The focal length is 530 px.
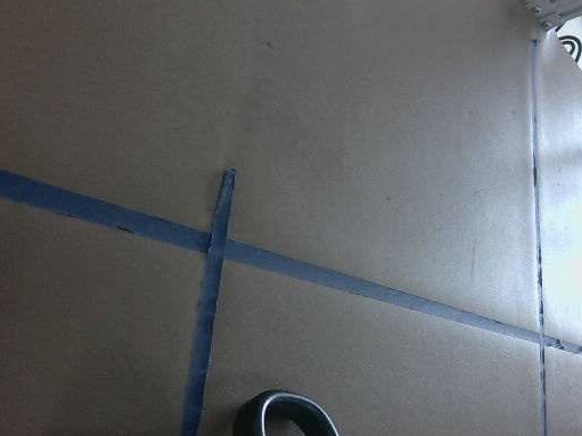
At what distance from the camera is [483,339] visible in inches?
16.78

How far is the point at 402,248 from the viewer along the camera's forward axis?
362 millimetres

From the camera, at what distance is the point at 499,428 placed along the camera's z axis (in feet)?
1.399

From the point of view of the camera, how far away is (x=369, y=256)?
0.335 m

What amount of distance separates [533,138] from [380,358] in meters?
0.362

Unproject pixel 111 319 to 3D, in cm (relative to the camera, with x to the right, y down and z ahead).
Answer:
(-7.1, 4.0, 21.1)

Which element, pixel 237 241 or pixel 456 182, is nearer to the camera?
pixel 237 241

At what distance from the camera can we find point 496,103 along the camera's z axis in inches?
20.06

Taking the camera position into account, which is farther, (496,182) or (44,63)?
(496,182)

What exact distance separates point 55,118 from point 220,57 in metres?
0.094

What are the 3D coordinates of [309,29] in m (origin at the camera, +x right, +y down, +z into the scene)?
(0.011, -0.115, 0.324)

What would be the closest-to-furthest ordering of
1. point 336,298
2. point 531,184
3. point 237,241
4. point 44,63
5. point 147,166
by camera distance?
point 44,63 < point 147,166 < point 237,241 < point 336,298 < point 531,184

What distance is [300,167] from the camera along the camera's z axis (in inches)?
11.85

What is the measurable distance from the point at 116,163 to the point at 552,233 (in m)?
0.505

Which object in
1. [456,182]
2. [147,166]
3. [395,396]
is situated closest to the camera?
[147,166]

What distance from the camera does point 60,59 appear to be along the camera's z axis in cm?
21.1

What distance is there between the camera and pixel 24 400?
185 millimetres

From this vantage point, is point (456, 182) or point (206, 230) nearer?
point (206, 230)

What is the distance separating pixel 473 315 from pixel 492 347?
0.133ft

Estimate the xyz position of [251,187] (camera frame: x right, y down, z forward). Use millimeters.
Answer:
(-20, -16, 272)

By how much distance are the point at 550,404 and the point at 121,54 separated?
0.497m

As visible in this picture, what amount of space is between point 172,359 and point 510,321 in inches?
13.62

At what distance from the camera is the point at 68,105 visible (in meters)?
0.211
